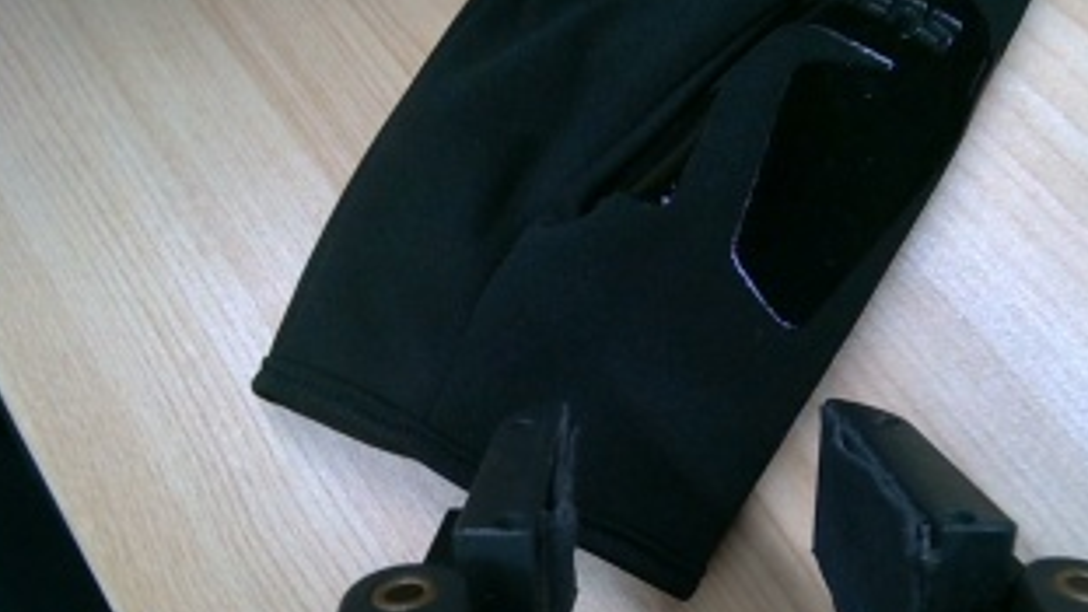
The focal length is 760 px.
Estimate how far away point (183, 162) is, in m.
0.16
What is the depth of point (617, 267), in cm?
12.8
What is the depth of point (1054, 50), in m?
0.14
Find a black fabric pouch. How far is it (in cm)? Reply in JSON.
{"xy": [652, 169], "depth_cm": 13.2}
